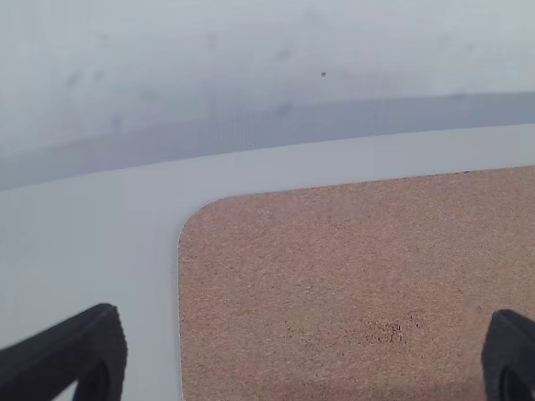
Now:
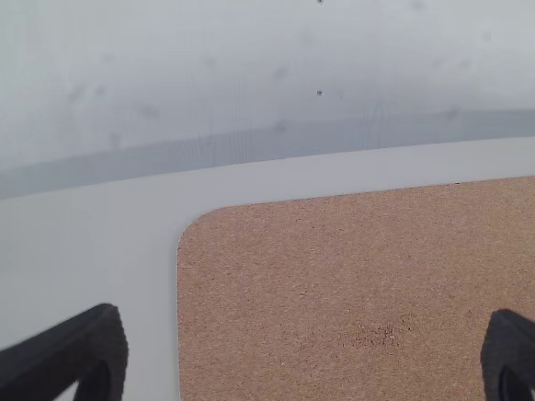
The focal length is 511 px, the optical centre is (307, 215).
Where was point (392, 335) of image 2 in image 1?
[400, 332]
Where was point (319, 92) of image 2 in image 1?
[323, 74]
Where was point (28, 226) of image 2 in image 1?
[25, 219]
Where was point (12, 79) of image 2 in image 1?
[10, 66]
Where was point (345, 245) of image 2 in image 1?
[351, 237]
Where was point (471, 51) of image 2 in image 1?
[477, 34]
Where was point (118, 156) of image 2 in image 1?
[118, 141]
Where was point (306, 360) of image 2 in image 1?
[312, 358]
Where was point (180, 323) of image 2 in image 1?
[182, 320]
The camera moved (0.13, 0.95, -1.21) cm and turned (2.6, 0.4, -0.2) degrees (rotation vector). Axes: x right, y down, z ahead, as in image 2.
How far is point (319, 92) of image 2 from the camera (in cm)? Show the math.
Match in image 1: (323, 74)
Lens distortion: small
Without the rotation = (323, 74) rotated by (-2.6, -0.4, 0.2) degrees = (320, 99)
Shift in y = 99 - 92 = 7 px, too small to triangulate
Depth by eye ≈ 69.6 cm
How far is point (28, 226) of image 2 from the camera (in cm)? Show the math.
Match in image 1: (25, 219)
Lens distortion: too large to triangulate
Depth by eye ≈ 37.2 cm
